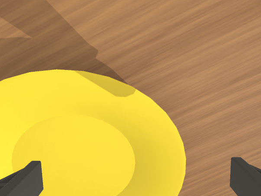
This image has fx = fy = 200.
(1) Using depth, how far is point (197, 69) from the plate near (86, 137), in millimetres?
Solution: 88 millimeters
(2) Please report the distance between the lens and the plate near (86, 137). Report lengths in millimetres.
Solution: 142 millimeters
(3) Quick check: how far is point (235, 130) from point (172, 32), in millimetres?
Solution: 91 millimeters
